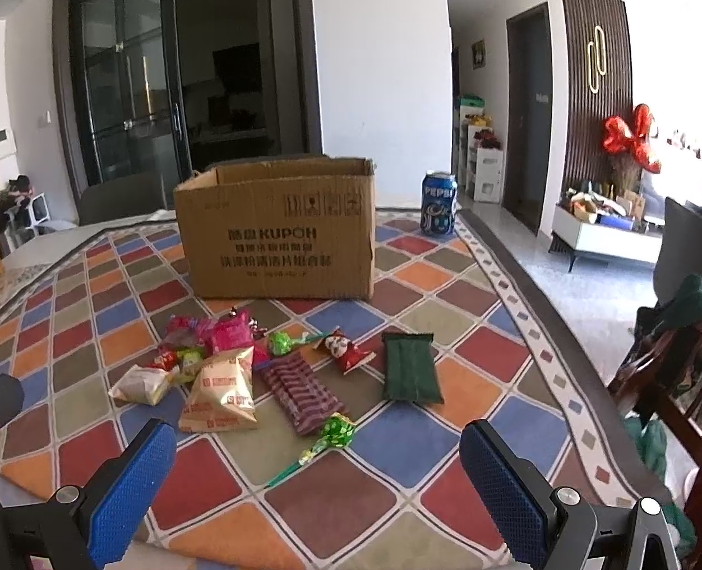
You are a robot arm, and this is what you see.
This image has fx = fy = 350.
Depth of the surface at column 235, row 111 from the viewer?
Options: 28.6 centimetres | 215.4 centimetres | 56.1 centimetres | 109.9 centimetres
215.4 centimetres
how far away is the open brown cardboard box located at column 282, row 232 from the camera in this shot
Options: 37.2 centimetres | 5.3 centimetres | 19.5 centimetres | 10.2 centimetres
37.2 centimetres
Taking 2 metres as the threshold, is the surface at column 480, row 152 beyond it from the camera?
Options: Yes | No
Yes
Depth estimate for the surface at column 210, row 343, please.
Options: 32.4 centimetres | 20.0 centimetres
32.4 centimetres
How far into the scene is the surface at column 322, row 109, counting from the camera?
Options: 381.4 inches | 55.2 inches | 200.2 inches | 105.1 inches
55.2 inches
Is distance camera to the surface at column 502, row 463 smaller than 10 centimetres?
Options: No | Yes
Yes
